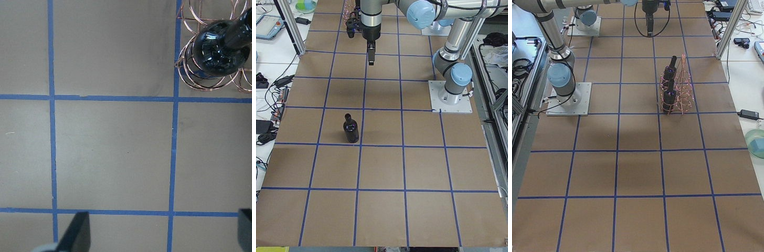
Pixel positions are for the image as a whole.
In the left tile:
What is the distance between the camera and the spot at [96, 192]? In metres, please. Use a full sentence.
From the lens, the spot at [96, 192] is about 0.512 metres away.

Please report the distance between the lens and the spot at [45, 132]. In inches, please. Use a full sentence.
The estimated depth of the spot at [45, 132] from the camera is 19.8 inches.

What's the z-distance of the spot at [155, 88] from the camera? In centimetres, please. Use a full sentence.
From the lens, the spot at [155, 88] is about 47.1 centimetres away.

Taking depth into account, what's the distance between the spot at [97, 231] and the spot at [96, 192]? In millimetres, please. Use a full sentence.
Measured point to point, the spot at [97, 231] and the spot at [96, 192] are 87 millimetres apart.

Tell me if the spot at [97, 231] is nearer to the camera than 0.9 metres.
Yes.

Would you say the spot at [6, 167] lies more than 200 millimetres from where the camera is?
Yes.

